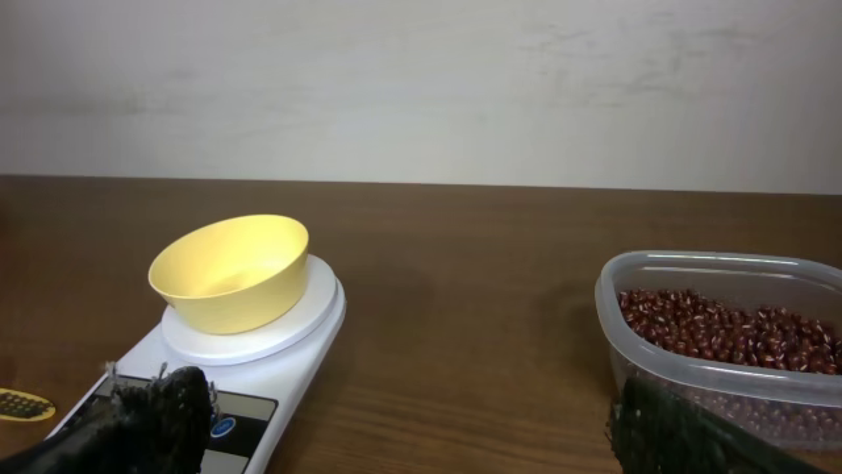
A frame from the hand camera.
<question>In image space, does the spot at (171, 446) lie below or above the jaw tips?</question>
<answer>below</answer>
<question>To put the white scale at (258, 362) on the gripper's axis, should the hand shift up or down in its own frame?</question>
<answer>down</answer>
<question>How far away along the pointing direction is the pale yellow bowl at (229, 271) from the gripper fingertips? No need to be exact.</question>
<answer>26 cm</answer>
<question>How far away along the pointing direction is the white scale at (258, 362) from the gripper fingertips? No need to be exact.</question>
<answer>17 cm</answer>
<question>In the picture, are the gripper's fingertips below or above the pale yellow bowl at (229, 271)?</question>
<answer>below</answer>
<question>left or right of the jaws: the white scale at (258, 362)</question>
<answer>left</answer>
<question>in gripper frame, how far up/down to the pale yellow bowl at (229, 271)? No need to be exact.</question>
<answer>down: 12 cm</answer>
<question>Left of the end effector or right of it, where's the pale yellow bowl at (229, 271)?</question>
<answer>left</answer>
